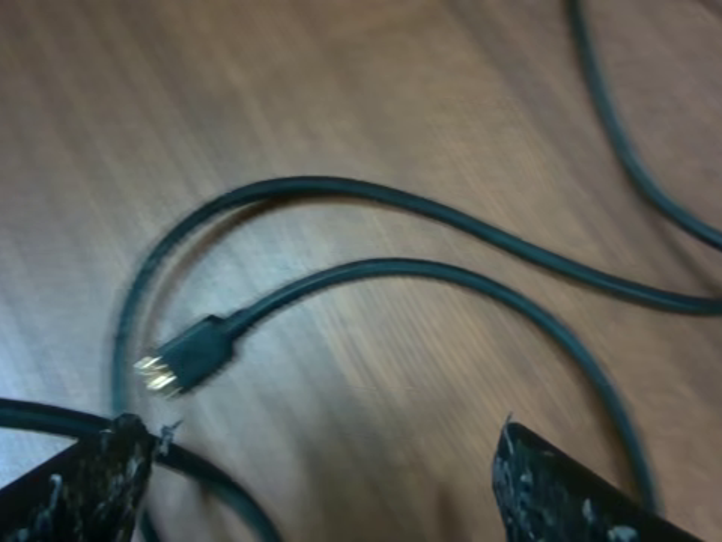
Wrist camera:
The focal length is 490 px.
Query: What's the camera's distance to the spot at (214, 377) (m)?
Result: 0.151 m
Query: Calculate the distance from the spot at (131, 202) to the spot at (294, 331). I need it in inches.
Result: 2.8 in
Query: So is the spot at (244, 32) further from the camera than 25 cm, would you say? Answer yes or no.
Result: no
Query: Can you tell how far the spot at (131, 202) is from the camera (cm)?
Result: 16.2 cm
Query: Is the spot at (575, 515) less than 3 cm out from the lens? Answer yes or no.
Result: no
